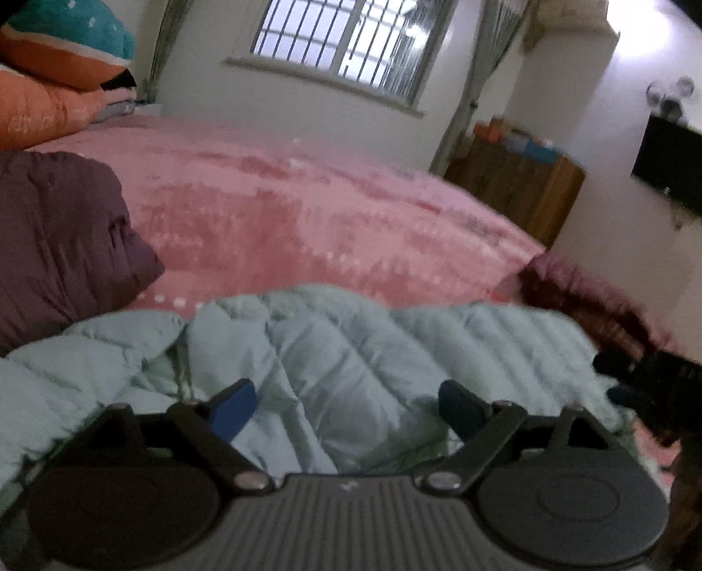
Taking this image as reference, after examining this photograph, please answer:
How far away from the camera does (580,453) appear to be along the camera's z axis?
0.059 m

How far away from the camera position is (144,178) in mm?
408

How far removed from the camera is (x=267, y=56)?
5.548 ft

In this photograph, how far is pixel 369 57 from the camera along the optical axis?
1.935 metres

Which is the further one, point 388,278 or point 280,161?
point 280,161

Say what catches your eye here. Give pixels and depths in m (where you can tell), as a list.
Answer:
- pink bedcover (306,211): 0.471 m
- folded purple garment (56,246)
- wooden dresser (517,185): 1.787 m
- pale green quilted jacket (351,352)

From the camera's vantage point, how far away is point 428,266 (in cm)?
44.5

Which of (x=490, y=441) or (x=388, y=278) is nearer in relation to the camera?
(x=490, y=441)

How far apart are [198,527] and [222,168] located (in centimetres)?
61.5

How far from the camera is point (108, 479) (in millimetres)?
49

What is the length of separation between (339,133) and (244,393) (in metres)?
2.416

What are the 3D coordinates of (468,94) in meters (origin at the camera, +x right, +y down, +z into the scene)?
(0.907, -1.712, 2.073)

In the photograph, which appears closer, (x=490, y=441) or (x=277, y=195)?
(x=490, y=441)

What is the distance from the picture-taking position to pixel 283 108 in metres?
1.934

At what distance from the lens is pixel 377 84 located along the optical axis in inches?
82.09

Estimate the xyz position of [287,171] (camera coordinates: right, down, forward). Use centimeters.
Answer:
(-13.7, -29.1, 63.2)

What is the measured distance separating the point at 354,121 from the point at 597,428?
248.9 cm

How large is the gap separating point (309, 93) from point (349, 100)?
293 millimetres
